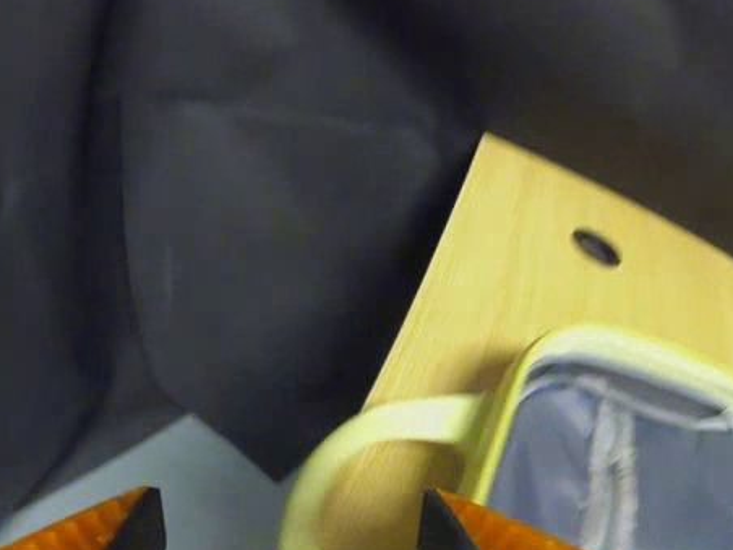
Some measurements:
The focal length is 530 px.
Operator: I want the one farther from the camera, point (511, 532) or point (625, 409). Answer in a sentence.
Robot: Point (625, 409) is more distant.
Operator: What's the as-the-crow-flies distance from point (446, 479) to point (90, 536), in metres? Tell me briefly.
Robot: Best guess: 0.154 m.
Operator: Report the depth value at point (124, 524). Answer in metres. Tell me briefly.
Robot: Close to 0.109 m.
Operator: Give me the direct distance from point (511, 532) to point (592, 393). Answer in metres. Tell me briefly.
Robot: Straight line: 0.153 m.
